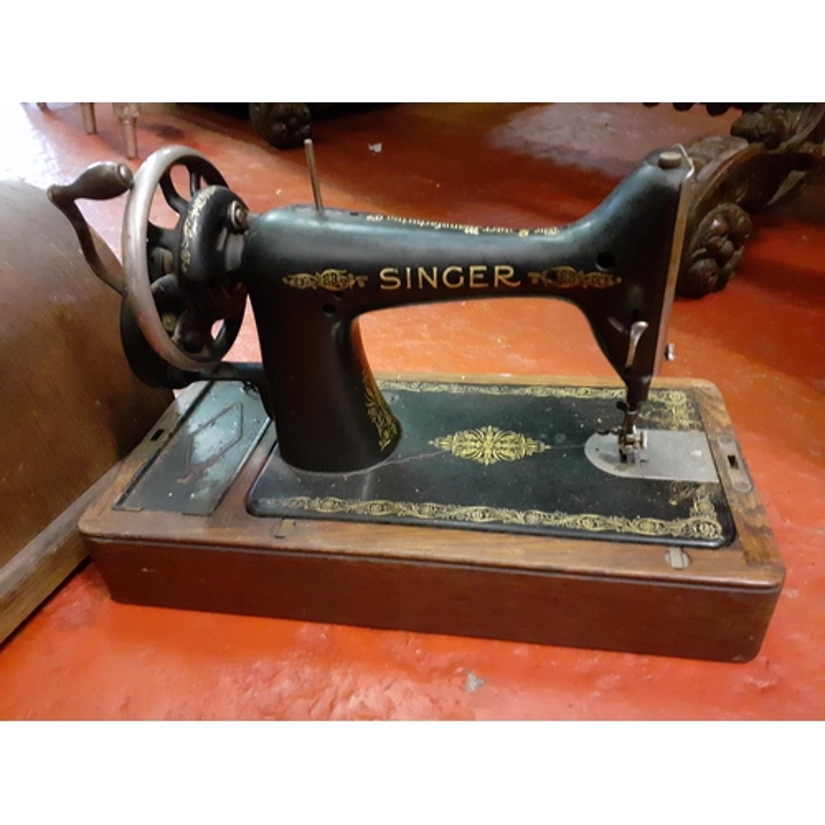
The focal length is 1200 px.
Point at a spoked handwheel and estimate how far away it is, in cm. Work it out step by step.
Pixel: (182, 264)
Endpoints: (182, 147), (183, 370)
Size in the image = √((183 - 182)² + (370 - 147)²) = 223 px
Real size ≈ 13.7 cm
Depth = focal length · real size / size in the image = 1200 · 13.7 / 223 = 73.7 cm
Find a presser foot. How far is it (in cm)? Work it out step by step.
Pixel: (631, 439)
Endpoints: (629, 411), (631, 462)
Size in the image = √((631 - 629)² + (462 - 411)²) = 51 px
Real size ≈ 3.4 cm
Depth = focal length · real size / size in the image = 1200 · 3.4 / 51 = 80.0 cm
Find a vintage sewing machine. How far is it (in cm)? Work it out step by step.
Pixel: (421, 444)
Endpoints: (124, 340), (768, 528)
Size in the image = √((768 - 124)² + (528 - 340)²) = 671 px
Real size ≈ 42.9 cm
Depth = focal length · real size / size in the image = 1200 · 42.9 / 671 = 76.7 cm
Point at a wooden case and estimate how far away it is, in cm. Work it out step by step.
Pixel: (452, 565)
Endpoints: (91, 545), (779, 579)
Size in the image = √((779 - 91)² + (579 - 545)²) = 689 px
Real size ≈ 44.0 cm
Depth = focal length · real size / size in the image = 1200 · 44.0 / 689 = 76.6 cm
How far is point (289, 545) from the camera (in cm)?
76.3
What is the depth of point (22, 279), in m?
0.804
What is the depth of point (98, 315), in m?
0.852
